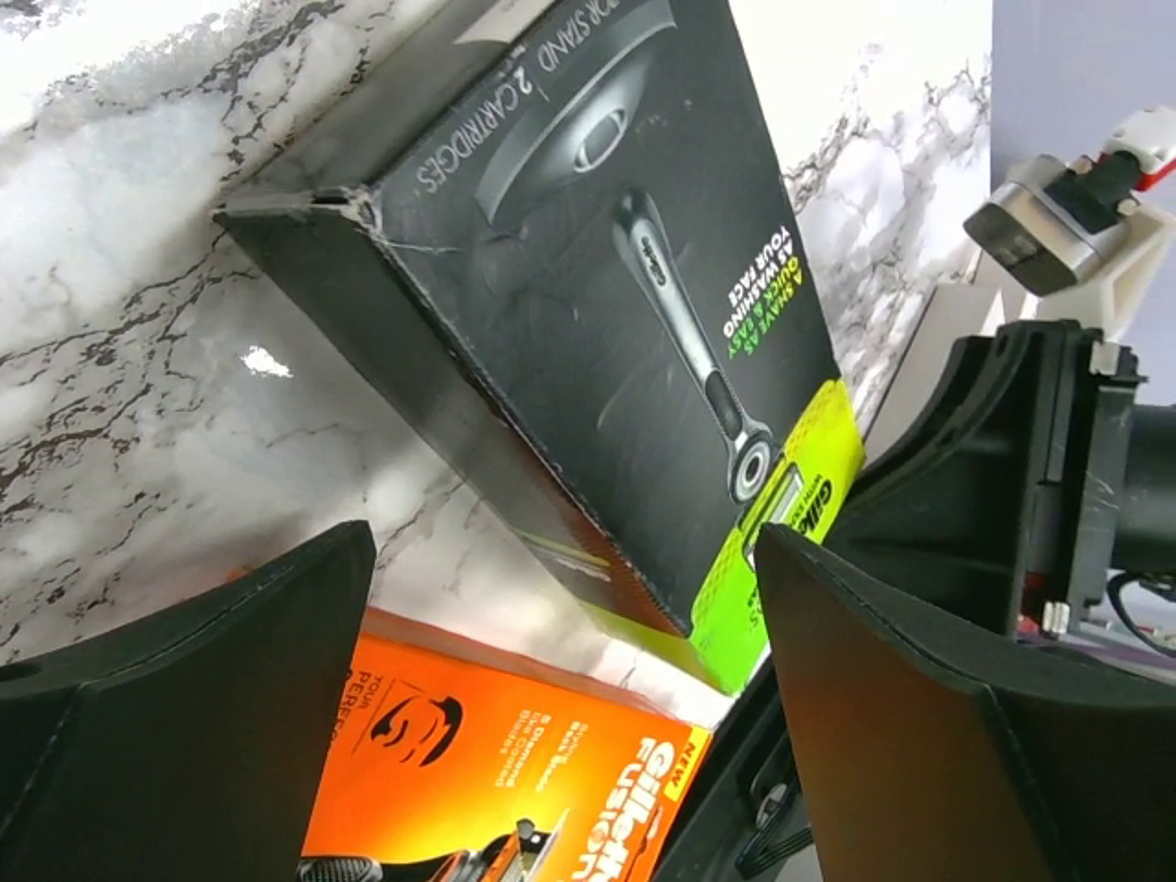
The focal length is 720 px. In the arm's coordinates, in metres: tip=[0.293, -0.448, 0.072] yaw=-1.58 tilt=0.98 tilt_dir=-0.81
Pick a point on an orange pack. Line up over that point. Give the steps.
Orange pack: at (484, 763)
Where the gripper would land: (419, 487)
Gap right in the picture ≈ 0.001 m
Gap up in the picture ≈ -0.072 m
Picture right, in the arm's axes = (cos(yaw), sin(yaw)) = (cos(-1.58), sin(-1.58)) = (-0.009, -1.000)
Picture up, in the arm's axes = (-sin(yaw), cos(yaw)) = (1.000, -0.009)
Move = gap right · picture right + gap up · picture up = 0.001 · (-0.009, -1.000) + (-0.072) · (1.000, -0.009) = (-0.072, 0.000) m
New position = tip + move = (0.293, -0.448) + (-0.072, 0.000) = (0.221, -0.448) m
Distance to move = √((-0.072)² + 0.000²) = 0.072 m
Already lined up (within 0.02 m)? 0.072 ≥ 0.02, so no
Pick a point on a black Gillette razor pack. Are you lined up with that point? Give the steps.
Black Gillette razor pack: at (533, 228)
Where the gripper would land: (419, 487)
Gap right in the picture ≈ -0.009 m (as if seen from straight overhead; perspective puts the point's pixel right of the landing spot)
Gap up in the picture ≈ 0.062 m
Picture right, in the arm's axes = (cos(yaw), sin(yaw)) = (cos(-1.58), sin(-1.58)) = (-0.009, -1.000)
Picture up, in the arm's axes = (-sin(yaw), cos(yaw)) = (1.000, -0.009)
Move = gap right · picture right + gap up · picture up = -0.009 · (-0.009, -1.000) + 0.062 · (1.000, -0.009) = (0.062, 0.008) m
New position = tip + move = (0.293, -0.448) + (0.062, 0.008) = (0.355, -0.440) m
Distance to move = √(0.062² + 0.008²) = 0.063 m
Lined up (within 0.02 m)? 0.063 ≥ 0.02, so no
